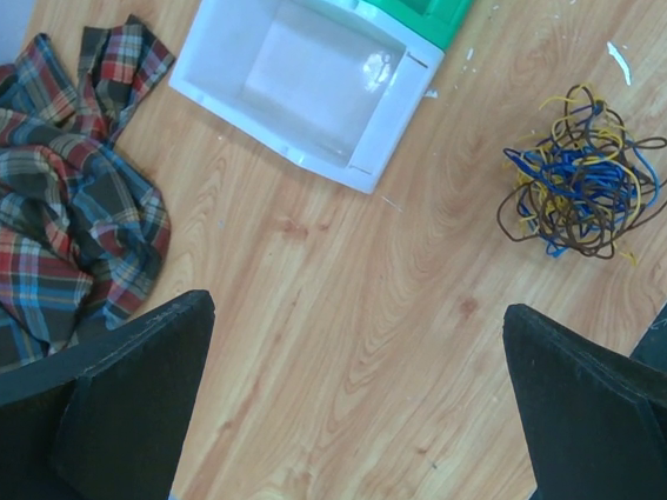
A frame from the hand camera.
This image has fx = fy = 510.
**How much distance separates the camera from the spot at (442, 28)? Roughly is fine. Spell it out.**
Three hundred fifty-eight millimetres

**The spot at (127, 211) is how far from the spot at (529, 119)? Roughly is fine. Spell it out.**
Three hundred seventy-eight millimetres

**What distance separates the spot at (494, 127) from the camera? Roughly is fine. Spell it out.**
Three hundred eighty-four millimetres

